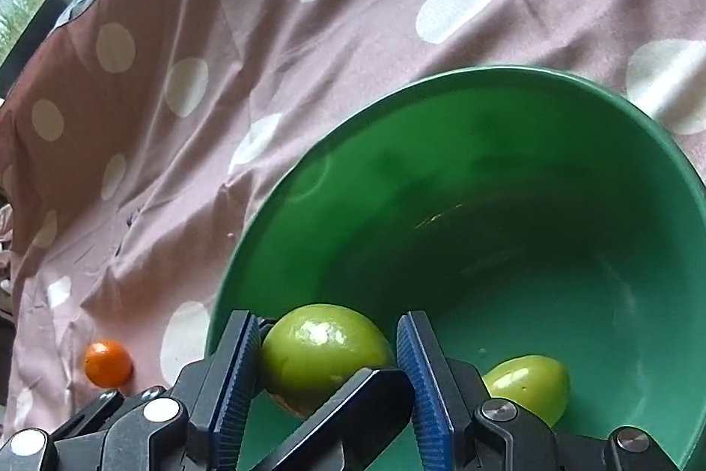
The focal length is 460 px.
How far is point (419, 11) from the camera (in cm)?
34.8
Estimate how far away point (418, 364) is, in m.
0.10
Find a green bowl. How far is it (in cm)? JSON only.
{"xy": [519, 204], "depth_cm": 21.3}
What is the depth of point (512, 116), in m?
0.18
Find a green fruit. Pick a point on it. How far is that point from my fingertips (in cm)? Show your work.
Where the fingertips would meet: at (332, 333), depth ~ 12.9 cm
Green fruit: at (315, 346), depth ~ 11.2 cm
Ahead = object depth - fingertip depth = 11.2 - 12.9 = -1.7 cm
Right of the fingertips ~ -0.4 cm
Down from the fingertips ~ -0.1 cm
Distance = sqrt(ahead**2 + right**2 + down**2) = sqrt((-1.7)**2 + (-0.4)**2 + (-0.1)**2) = 1.7 cm
